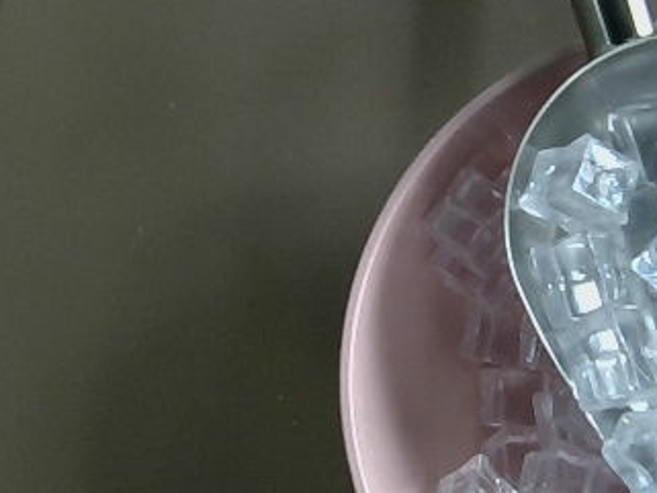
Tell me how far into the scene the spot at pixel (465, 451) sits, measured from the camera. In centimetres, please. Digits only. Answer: 32.1
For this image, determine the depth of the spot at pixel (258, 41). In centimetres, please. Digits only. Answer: 37.9
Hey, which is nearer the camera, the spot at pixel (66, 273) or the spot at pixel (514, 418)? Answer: spot at pixel (514, 418)
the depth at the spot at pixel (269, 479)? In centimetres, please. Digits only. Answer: 34.8
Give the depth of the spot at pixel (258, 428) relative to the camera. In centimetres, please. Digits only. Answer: 35.2
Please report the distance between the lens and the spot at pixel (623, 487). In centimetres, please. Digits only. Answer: 27.6
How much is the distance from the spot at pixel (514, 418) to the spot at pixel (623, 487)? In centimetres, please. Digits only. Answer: 4.8
